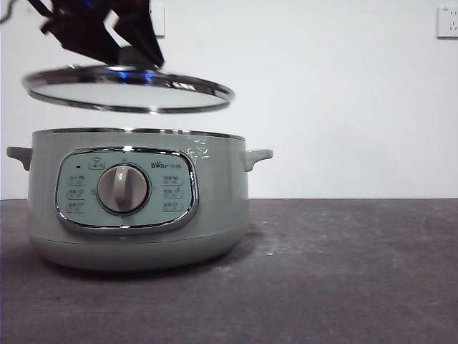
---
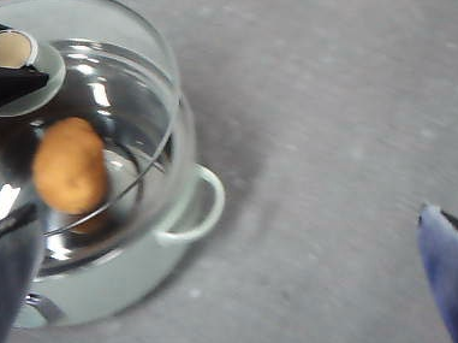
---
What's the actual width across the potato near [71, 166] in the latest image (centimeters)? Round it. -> 6
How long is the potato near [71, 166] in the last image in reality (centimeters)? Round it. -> 9
